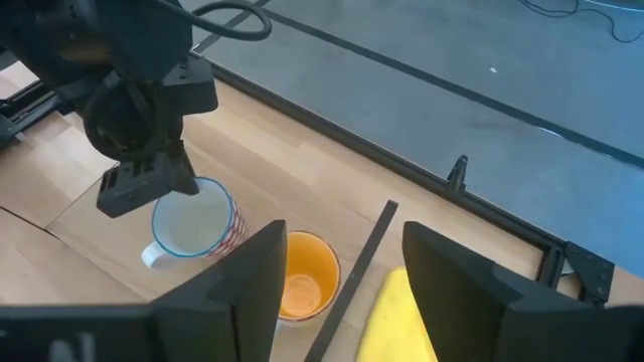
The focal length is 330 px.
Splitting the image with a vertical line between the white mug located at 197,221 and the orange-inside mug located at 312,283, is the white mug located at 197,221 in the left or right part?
left
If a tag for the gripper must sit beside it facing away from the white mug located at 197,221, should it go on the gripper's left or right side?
right
